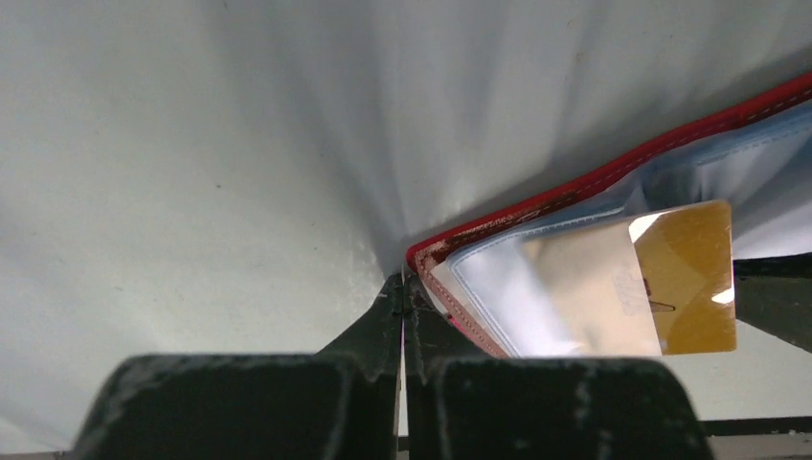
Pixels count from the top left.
(1) What's the distance from the claw tips to the card holder at x=678, y=144? Roughly is fine. Tell me briefly.
Solution: roughly 9 cm
